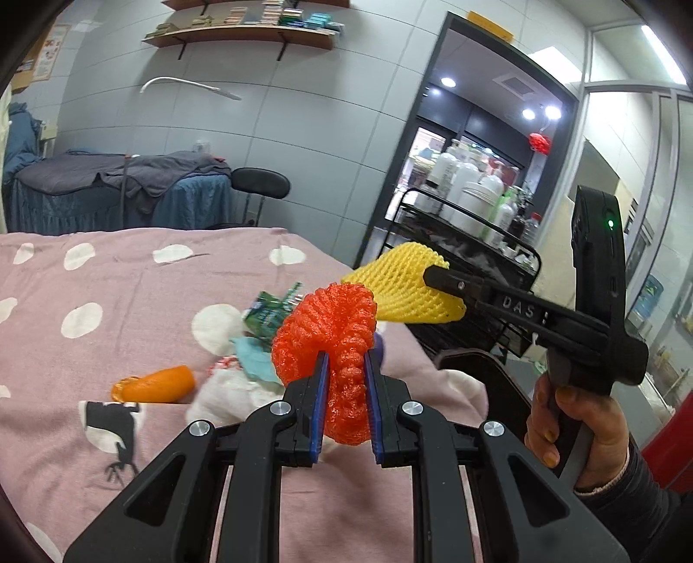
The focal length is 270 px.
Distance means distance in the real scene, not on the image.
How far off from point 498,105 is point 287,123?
3.689 m

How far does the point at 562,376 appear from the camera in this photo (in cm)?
11.7

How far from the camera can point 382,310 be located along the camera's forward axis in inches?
7.89

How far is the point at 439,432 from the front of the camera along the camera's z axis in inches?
2.55

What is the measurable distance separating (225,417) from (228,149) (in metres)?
1.450

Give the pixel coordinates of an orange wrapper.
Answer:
[156, 383]

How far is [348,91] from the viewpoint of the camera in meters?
1.054

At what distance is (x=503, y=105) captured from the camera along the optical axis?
9.014ft

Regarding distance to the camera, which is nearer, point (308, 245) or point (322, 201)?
point (308, 245)

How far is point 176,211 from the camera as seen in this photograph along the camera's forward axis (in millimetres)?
771

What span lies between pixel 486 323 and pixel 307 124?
1.202m

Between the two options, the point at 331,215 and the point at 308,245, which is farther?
the point at 331,215

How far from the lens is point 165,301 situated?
279 millimetres

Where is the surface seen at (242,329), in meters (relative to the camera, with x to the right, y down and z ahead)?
(-0.130, 0.048, 0.308)

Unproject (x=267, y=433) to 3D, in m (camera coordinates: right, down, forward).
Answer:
(-0.023, 0.041, 0.065)

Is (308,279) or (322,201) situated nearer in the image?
(308,279)

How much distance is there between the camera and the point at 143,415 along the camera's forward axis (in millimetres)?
143

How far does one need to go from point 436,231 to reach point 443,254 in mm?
79
